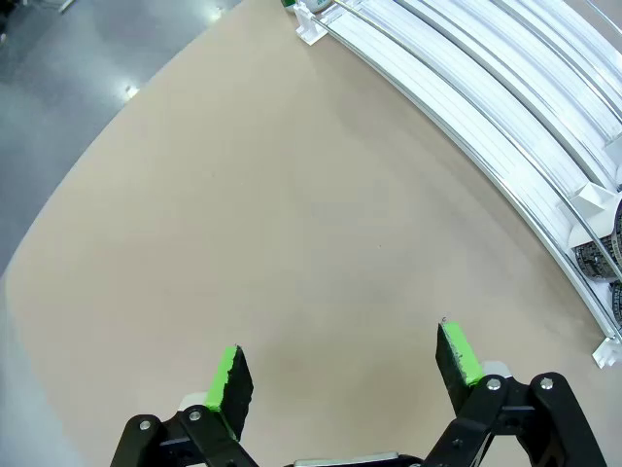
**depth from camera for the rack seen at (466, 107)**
9.3 inches

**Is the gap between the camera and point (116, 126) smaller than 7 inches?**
no

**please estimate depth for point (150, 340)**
10.9 inches

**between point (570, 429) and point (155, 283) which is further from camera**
point (155, 283)

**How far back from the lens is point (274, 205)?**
10.4 inches

